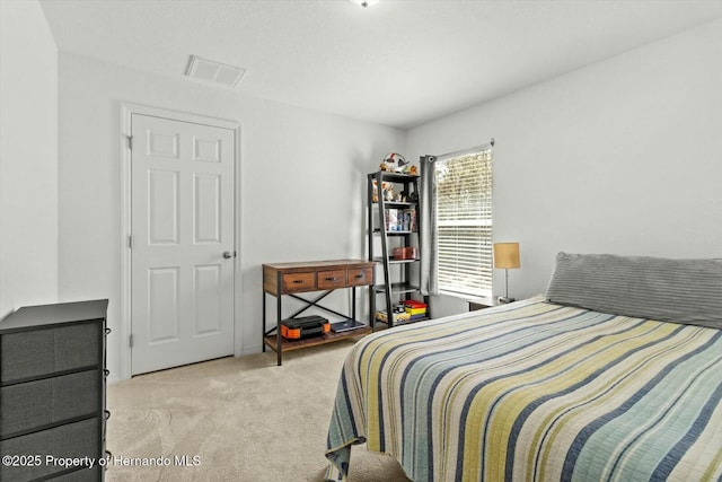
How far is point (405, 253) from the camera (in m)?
4.066
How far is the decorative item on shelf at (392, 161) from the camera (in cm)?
398.0
